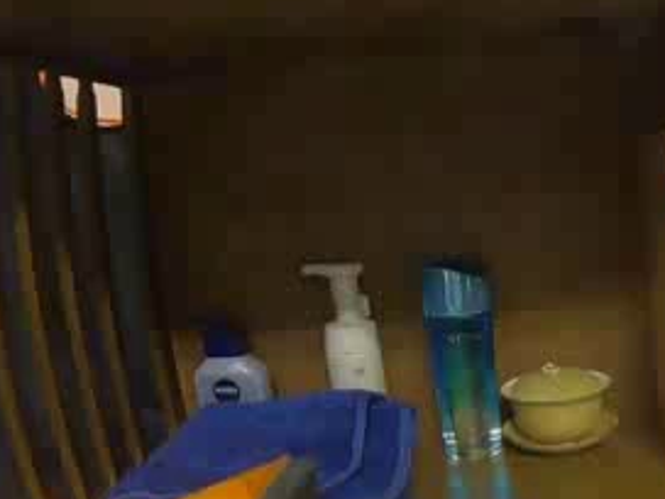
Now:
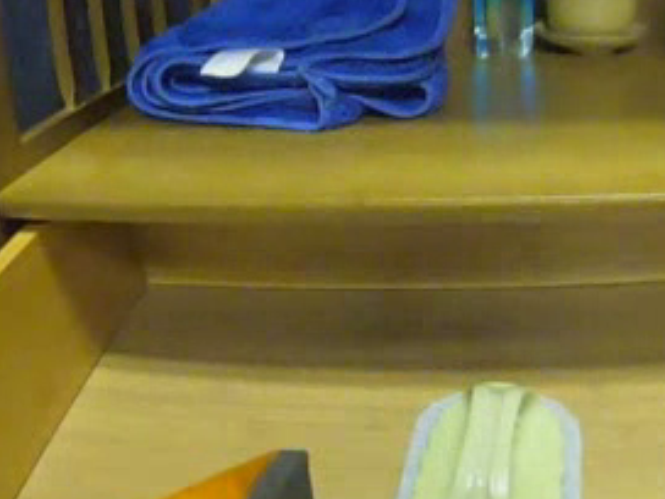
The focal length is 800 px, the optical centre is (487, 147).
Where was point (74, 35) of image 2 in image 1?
[43, 463]
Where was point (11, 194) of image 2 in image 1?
out of view
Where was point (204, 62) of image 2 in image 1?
out of view
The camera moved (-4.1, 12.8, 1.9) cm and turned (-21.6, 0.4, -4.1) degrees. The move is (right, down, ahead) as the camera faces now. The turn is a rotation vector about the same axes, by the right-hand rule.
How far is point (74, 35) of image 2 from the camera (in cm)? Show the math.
In image 1: (43, 463)
Lens distortion: too large to triangulate
Depth by eye: about 44.2 cm
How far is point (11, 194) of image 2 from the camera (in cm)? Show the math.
In image 1: out of view, so can't triangulate
Depth by eye: about 35.6 cm
